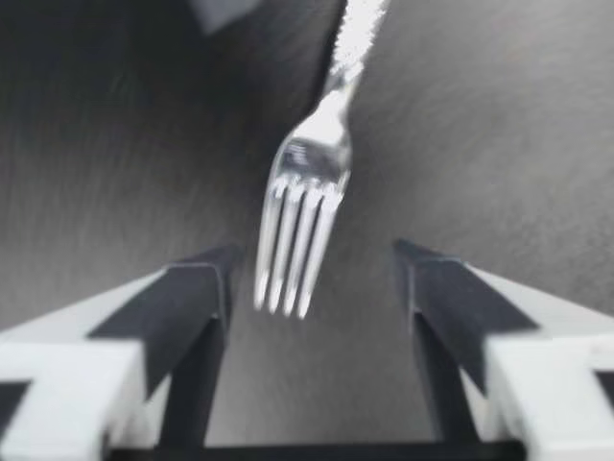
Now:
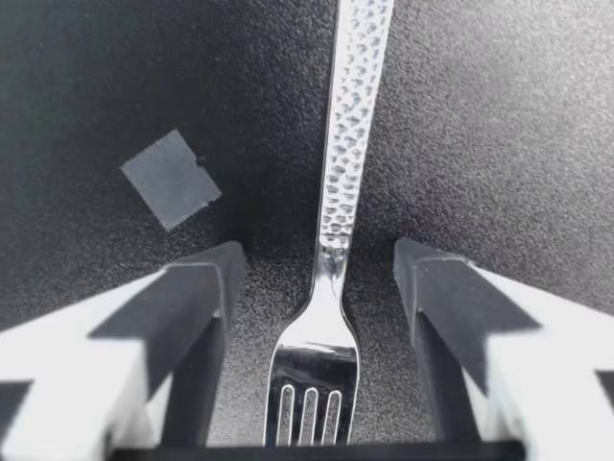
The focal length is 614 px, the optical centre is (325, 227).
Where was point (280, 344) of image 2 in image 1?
[292, 137]
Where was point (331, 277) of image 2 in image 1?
[338, 89]
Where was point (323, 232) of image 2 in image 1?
[338, 52]
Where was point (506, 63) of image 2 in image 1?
out of view
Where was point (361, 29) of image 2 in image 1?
out of view
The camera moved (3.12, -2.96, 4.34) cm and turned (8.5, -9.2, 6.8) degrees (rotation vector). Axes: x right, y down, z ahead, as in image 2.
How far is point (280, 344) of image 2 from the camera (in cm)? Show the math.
Match in image 1: (292, 137)
Lens distortion: small
Without the rotation = (292, 137) rotated by (-8.5, 9.2, -6.8) degrees = (386, 227)
Shift in y = 227 - 344 = -117 px
Pixels from centre = 227 - 227 = 0 px
Depth = (focal length · move down - pixels from centre · move ahead) / shift = (614 · (-2.96) - 0 · 4.34) / (-117) = (-1817.44 - 0) / (-117) = -1817.44 / (-117) = 15.5 cm
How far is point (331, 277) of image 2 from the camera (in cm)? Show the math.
Match in image 1: (338, 89)
Lens distortion: small
Without the rotation = (338, 89) rotated by (-8.5, 9.2, -6.8) degrees = (425, 175)
Shift in y = 175 - 277 = -102 px
Pixels from centre = 175 - 227 = -52 px
Depth = (focal length · move down - pixels from centre · move ahead) / shift = (614 · (-2.96) - (-52) · 4.34) / (-102) = (-1817.44 - (-225.68)) / (-102) = -1591.76 / (-102) = 15.6 cm
